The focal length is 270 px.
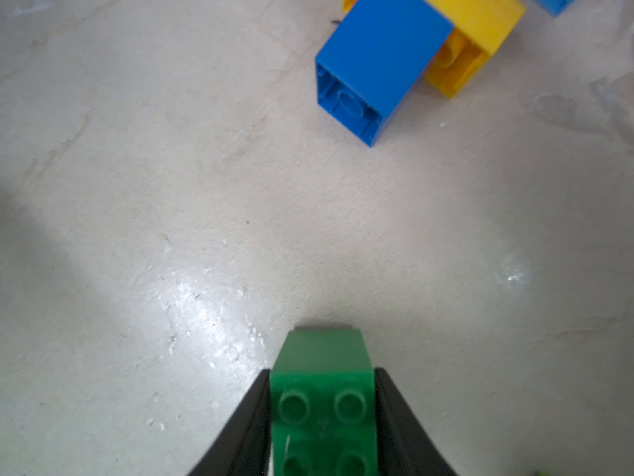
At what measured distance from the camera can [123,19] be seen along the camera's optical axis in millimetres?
126

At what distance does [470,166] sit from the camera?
122 millimetres

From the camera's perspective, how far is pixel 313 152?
12.4 centimetres

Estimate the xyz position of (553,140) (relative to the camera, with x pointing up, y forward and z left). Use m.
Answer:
(0.042, 0.121, -0.110)

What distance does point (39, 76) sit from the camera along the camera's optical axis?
5.00 inches

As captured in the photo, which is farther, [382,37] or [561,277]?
[561,277]

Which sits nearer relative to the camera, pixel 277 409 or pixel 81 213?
pixel 277 409

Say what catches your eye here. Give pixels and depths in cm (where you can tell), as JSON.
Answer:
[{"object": "green lego brick", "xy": [323, 350]}, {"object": "blue brick", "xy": [378, 62], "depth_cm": 9.3}]

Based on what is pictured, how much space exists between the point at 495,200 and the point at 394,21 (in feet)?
0.27

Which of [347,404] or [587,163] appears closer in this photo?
[347,404]

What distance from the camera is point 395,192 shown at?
12.3cm

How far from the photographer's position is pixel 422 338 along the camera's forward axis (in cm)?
12.3

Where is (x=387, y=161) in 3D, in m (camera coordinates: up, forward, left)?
(0.033, 0.123, -0.033)

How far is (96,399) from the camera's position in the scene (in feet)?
0.41

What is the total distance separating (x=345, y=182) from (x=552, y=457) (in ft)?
0.49

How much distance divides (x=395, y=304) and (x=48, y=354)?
0.530 feet

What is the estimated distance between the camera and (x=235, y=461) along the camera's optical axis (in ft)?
0.20

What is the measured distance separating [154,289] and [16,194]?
0.08 meters
